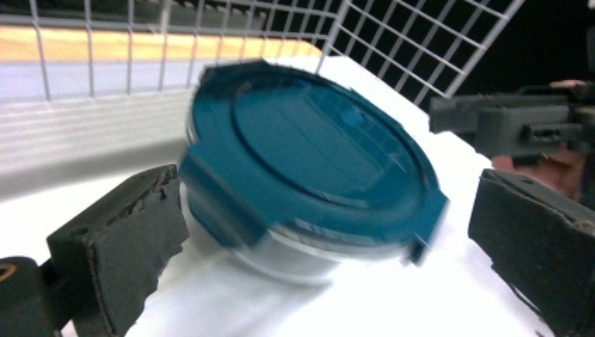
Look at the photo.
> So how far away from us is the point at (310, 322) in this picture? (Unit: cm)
17.6 cm
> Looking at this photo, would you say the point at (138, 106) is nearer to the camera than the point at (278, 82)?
No
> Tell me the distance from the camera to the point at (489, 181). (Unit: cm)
8.5 cm
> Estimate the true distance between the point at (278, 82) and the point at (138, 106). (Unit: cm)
11.8 cm
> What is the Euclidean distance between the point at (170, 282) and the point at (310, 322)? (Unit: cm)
8.2 cm
